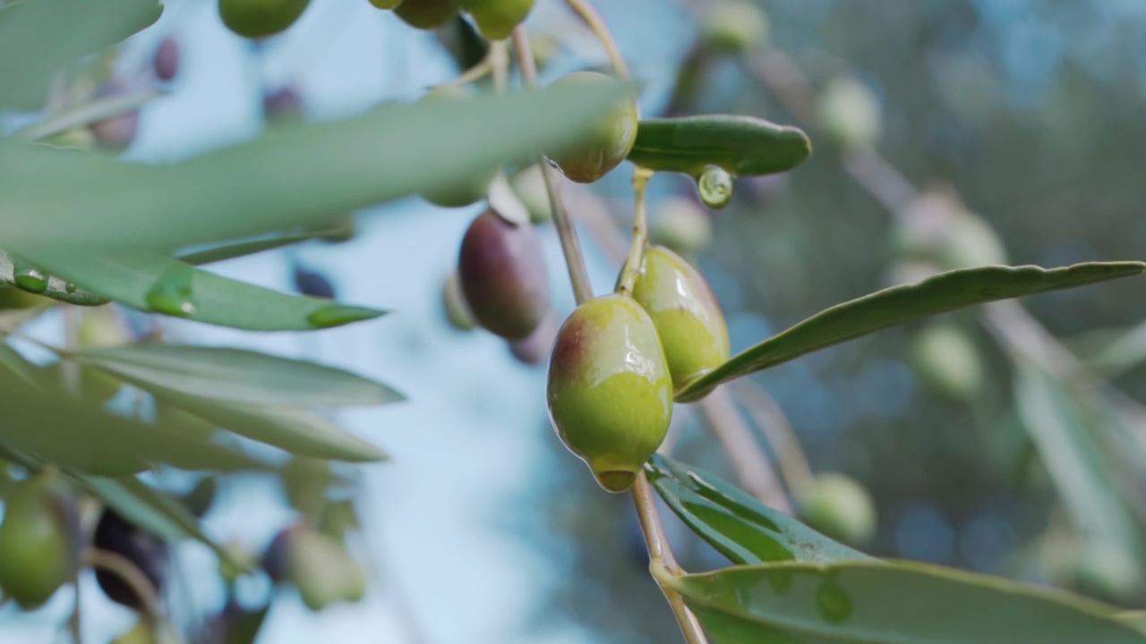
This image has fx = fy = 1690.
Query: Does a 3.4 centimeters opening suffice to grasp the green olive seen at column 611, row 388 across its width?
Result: Yep
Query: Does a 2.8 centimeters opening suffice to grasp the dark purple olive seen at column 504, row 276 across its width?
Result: Yep
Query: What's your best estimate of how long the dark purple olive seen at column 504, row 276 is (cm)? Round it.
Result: 2 centimeters
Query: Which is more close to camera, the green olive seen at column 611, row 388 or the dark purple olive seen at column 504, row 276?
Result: The green olive
